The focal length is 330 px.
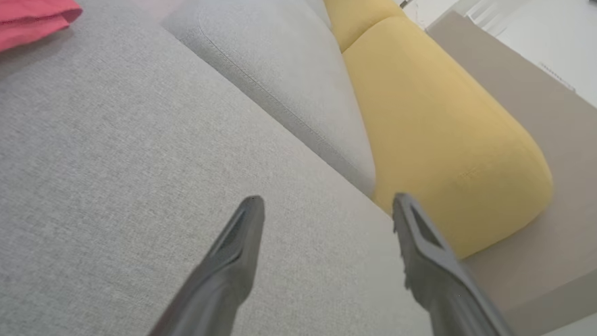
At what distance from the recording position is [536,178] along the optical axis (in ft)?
2.344

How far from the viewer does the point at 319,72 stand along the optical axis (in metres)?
0.843

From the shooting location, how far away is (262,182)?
33.8 centimetres

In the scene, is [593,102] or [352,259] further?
[593,102]

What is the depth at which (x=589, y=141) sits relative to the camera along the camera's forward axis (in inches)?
32.65

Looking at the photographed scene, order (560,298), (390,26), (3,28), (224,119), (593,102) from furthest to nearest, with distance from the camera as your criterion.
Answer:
(390,26), (593,102), (560,298), (224,119), (3,28)

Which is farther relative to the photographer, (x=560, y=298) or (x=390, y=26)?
(x=390, y=26)

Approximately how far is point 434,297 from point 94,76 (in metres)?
0.289

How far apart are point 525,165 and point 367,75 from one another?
2.413 feet

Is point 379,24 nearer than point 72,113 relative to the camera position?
No

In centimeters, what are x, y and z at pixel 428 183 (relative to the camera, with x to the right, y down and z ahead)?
(30.7, 3.7, 75.7)

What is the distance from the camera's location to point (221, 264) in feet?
0.261

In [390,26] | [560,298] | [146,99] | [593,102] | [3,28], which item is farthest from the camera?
[390,26]

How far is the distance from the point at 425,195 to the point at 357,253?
0.434 meters

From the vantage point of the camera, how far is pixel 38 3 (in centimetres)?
23.3

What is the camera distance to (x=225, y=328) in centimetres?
7.3

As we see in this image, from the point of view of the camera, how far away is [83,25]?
0.977ft

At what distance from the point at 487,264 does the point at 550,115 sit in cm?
52.0

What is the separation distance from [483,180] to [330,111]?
0.377 m

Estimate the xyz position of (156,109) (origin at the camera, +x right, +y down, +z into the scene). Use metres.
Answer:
(-0.122, -0.051, 0.295)

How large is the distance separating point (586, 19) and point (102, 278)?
196.6cm

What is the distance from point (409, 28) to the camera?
1.351 meters

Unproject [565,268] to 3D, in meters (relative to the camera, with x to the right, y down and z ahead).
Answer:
(0.631, 0.238, 0.711)
